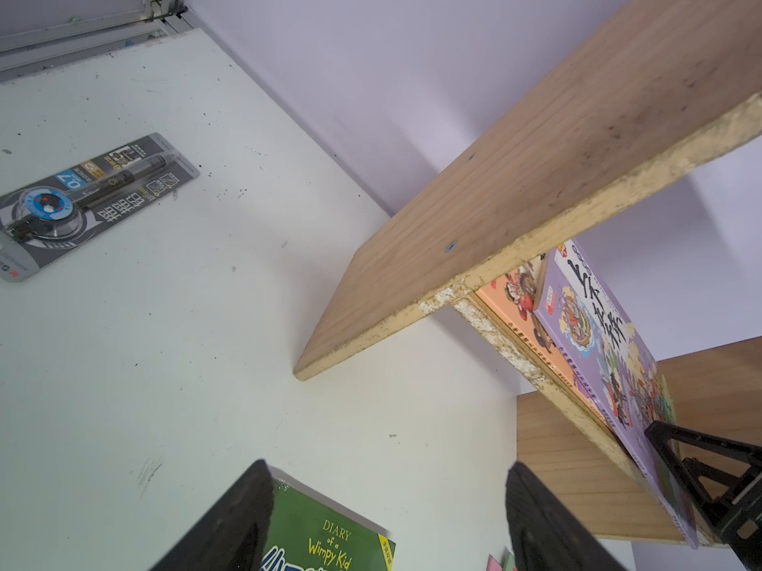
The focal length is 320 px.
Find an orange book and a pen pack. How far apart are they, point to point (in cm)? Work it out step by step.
Orange book: pixel (509, 296), depth ~ 21.1 cm
Pen pack: pixel (20, 231), depth ~ 23.6 cm
Gap across the image ~ 35.5 cm
Depth gap = 23.6 - 21.1 = 2.5 cm
Distance = sqrt(gap across the image**2 + depth gap**2) = sqrt(35.5**2 + 2.5**2) = 35.6 cm
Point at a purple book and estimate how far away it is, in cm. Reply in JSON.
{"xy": [595, 336], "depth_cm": 28.4}
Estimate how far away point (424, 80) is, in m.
0.427
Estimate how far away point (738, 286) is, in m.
0.507
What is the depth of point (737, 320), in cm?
54.6
